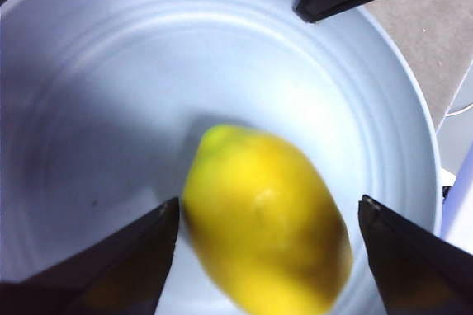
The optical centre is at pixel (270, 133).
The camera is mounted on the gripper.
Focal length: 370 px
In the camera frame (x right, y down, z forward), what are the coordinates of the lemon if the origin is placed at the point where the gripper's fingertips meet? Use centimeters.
(-0.2, 0.7, -0.9)
